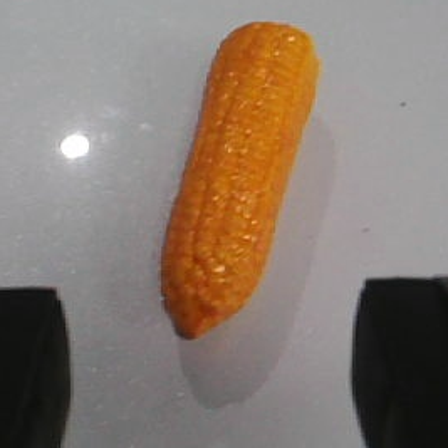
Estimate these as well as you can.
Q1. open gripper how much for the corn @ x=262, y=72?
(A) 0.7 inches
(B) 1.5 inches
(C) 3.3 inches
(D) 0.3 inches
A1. (B) 1.5 inches

